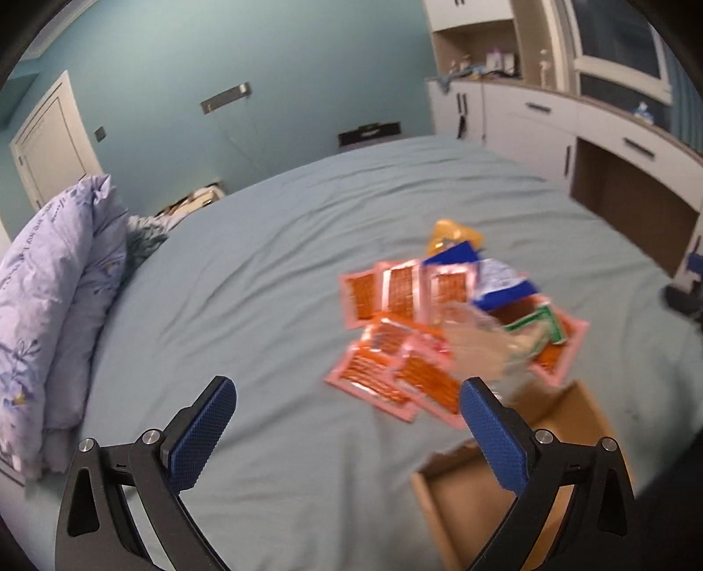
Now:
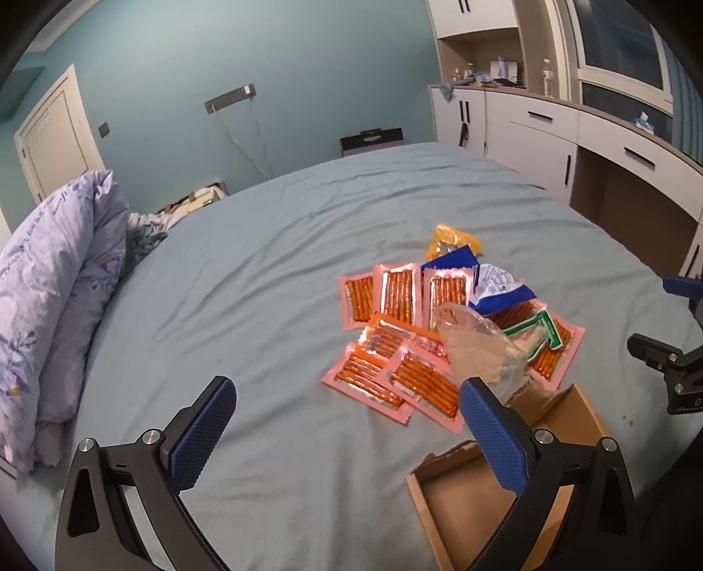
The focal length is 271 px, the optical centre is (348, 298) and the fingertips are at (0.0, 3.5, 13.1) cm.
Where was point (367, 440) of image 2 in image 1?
[372, 438]
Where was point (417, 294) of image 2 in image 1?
[419, 291]
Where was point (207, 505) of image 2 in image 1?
[216, 507]
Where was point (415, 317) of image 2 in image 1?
[417, 314]
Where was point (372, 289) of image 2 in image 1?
[373, 287]
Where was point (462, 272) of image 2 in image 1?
[463, 268]
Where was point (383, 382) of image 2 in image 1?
[388, 380]
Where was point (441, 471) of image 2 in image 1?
[446, 468]
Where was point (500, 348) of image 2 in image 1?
[502, 344]
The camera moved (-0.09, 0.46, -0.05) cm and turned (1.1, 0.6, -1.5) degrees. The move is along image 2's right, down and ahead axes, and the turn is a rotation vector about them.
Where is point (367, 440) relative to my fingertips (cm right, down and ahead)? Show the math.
Same point in image 1: (372, 438)
Lens distortion: too large to triangulate
Estimated depth ≈ 25.3 cm
Right of the camera ≈ 2.0 cm
Down from the camera ≈ 14.7 cm
From the fingertips = (right, down, depth) - fingertips = (2.0, 14.7, 25.3) - (0.0, 3.5, 13.1) = (2.0, 11.2, 12.2) cm
Between the fingers? no
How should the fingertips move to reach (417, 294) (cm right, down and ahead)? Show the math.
Same point in image 1: (419, 291)
Lens distortion: small
Without the rotation = (419, 291) rotated by (-1.1, -0.6, 1.5) degrees = (416, 298)
Shift in y = 298 - 294 = 4 px, too small to triangulate
Estimated depth ≈ 35.1 cm
Right of the camera ≈ 9.1 cm
Down from the camera ≈ -0.6 cm
From the fingertips = (right, down, depth) - fingertips = (9.1, -0.6, 35.1) - (0.0, 3.5, 13.1) = (9.1, -4.1, 22.0) cm
Between the fingers? no
